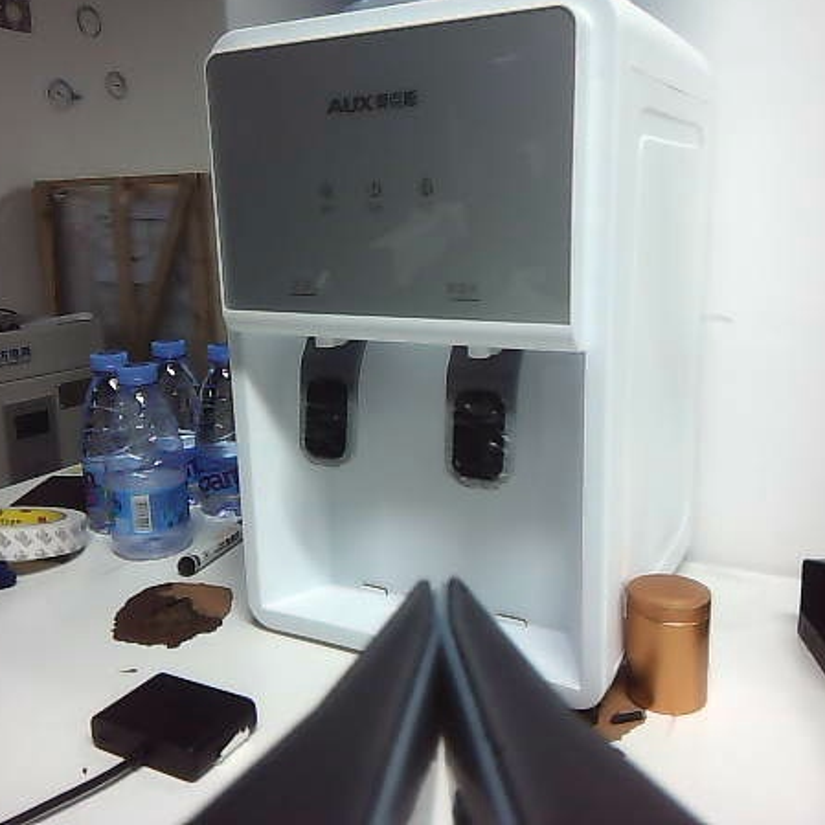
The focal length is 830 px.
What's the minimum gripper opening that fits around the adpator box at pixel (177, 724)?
~5.1 centimetres
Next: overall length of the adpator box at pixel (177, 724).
~7.4 centimetres
